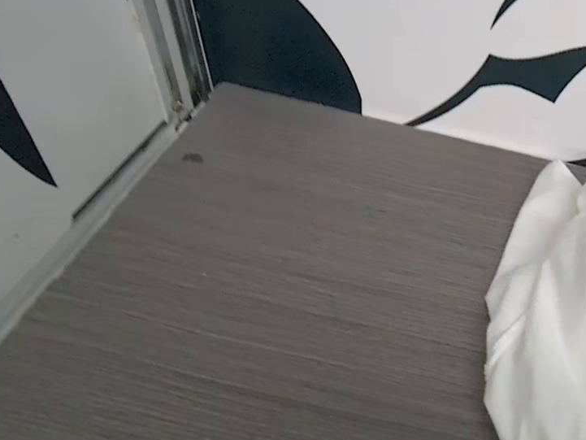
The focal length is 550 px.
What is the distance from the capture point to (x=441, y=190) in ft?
1.328

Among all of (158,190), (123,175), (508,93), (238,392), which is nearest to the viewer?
(238,392)

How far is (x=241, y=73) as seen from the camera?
57.0 cm

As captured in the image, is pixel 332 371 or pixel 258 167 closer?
pixel 332 371

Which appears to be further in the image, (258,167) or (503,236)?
(258,167)

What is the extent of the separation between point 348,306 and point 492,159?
183mm

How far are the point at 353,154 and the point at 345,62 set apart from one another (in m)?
0.110

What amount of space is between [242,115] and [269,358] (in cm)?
22.6

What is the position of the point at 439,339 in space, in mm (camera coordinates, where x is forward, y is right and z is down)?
(310, 85, 65)

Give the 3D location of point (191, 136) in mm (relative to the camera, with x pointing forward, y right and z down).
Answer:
(470, -69, -57)

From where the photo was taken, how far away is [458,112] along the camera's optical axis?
48.9 centimetres

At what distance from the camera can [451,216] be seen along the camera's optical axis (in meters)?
0.383

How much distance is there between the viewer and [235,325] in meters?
0.335

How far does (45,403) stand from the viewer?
31.4 centimetres

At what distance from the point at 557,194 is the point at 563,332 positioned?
13.1cm

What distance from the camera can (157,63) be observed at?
0.537m

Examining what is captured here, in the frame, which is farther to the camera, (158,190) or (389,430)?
(158,190)

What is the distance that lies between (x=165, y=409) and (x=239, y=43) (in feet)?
1.134

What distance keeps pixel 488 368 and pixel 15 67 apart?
34.8 cm

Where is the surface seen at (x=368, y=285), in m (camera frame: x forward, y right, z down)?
(0.346, 0.048, 0.038)

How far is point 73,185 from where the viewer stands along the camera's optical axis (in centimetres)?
48.8

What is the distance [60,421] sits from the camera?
1.002ft

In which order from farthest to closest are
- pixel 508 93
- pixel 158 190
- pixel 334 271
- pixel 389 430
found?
pixel 508 93
pixel 158 190
pixel 334 271
pixel 389 430
